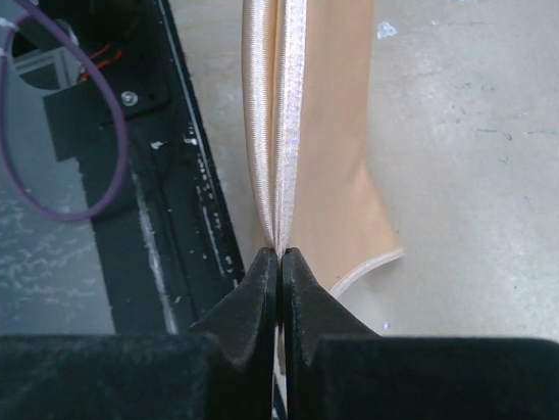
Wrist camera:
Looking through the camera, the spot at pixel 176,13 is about 0.42 metres away.
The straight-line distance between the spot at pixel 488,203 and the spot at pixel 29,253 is 0.39 metres.
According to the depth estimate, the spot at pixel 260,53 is 0.15 metres from the camera.
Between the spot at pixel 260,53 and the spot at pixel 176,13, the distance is 0.31 metres.
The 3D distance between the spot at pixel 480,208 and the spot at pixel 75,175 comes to 0.35 metres.
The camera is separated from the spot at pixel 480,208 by 0.36 metres.
